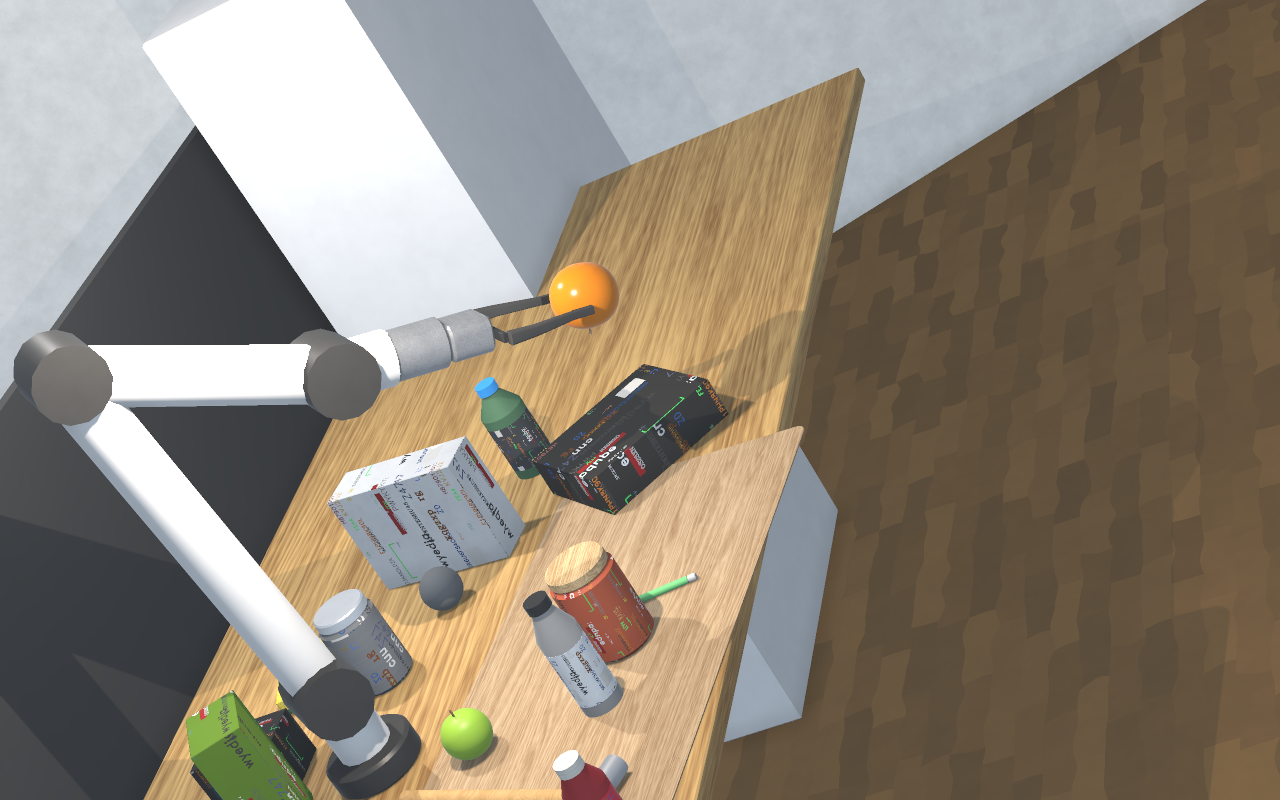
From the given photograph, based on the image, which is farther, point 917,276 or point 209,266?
point 917,276

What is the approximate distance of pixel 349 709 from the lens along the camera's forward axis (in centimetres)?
280.0

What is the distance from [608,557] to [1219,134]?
2832mm

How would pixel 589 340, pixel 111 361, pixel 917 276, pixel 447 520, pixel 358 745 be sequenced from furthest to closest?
pixel 917 276 > pixel 589 340 > pixel 447 520 > pixel 358 745 > pixel 111 361

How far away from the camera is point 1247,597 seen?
3861 mm

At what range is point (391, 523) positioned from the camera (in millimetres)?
3185

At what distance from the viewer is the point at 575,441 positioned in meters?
3.190

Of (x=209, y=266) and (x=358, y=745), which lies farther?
(x=209, y=266)

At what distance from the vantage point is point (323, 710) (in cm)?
278.6

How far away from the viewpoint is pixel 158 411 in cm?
345.0

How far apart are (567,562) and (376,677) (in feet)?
1.206

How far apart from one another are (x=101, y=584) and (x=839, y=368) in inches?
91.75

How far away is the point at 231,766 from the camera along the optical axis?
2.773 meters

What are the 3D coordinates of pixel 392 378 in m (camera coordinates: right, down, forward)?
(-0.280, -0.024, 2.755)

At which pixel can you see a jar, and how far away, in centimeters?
(363, 639), 299.1 centimeters

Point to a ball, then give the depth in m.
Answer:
(441,588), 3.091 m

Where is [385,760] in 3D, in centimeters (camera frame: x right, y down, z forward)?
(-29.5, 41.8, 282.4)

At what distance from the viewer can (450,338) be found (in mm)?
2777

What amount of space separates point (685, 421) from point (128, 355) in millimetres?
795
